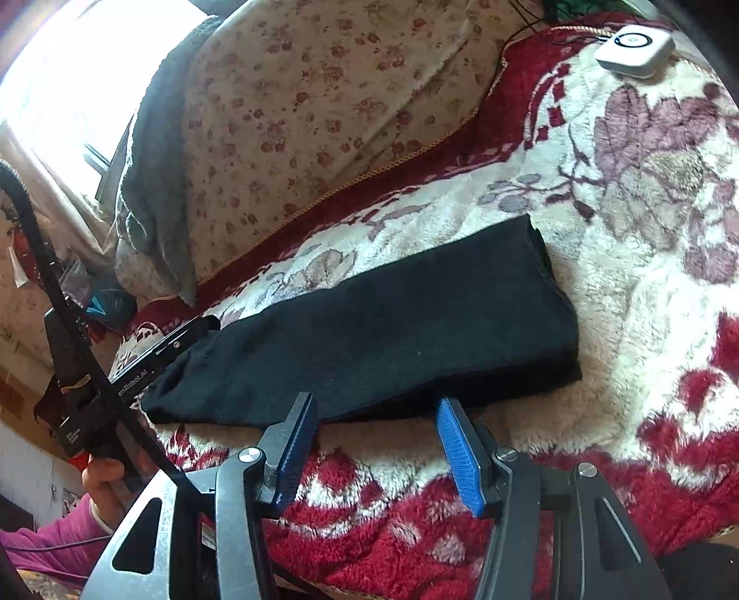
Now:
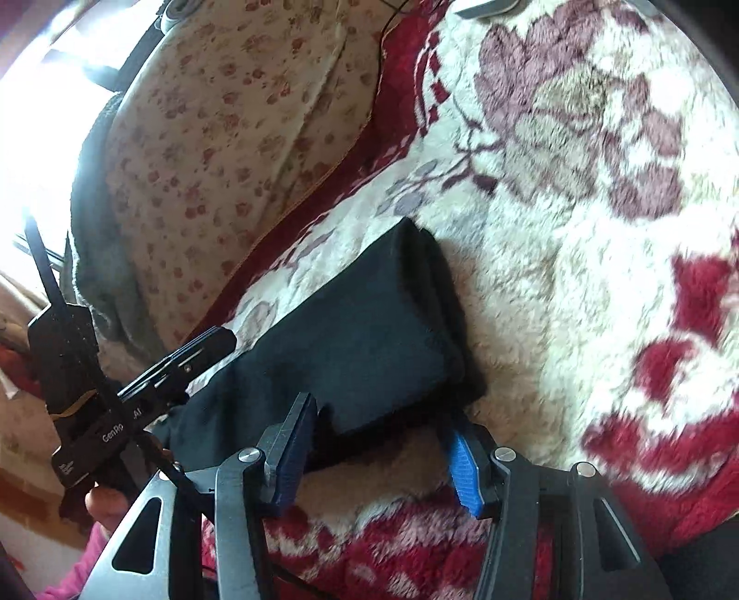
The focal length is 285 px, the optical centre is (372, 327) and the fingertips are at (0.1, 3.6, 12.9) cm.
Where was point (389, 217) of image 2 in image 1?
[492, 210]
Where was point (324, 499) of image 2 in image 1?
[380, 450]
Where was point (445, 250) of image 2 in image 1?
[549, 254]
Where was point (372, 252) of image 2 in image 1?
[494, 235]
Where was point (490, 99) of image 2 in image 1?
[605, 143]
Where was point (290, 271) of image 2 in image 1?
[372, 228]
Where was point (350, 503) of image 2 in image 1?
[413, 456]
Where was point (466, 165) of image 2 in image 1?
[568, 189]
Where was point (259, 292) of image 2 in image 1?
[330, 241]
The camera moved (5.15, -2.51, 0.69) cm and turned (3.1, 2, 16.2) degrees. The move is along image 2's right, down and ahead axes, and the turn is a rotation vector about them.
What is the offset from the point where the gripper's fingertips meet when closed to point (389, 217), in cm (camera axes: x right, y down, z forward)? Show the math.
In image 1: (492, 210)
Lens distortion: too large to triangulate
Estimated depth ≈ 21.6 cm
Right of the camera ≈ 1.3 cm
Down from the camera ≈ -8.8 cm
From the fingertips = (right, down, depth) − fingertips = (1.3, -8.8, 21.6) − (0.1, 3.6, 12.9) = (1.2, -12.4, 8.7) cm
Between the fingers? no
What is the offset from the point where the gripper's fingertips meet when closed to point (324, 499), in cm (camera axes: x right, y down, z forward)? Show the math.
In image 1: (380, 450)
Lens distortion: too large to triangulate
Estimated depth ≈ 14.7 cm
Right of the camera ≈ -2.8 cm
Down from the camera ≈ 10.3 cm
From the fingertips = (right, down, depth) − fingertips = (-2.8, 10.3, 14.7) − (0.1, 3.6, 12.9) = (-2.9, 6.7, 1.8) cm
Between the fingers? no
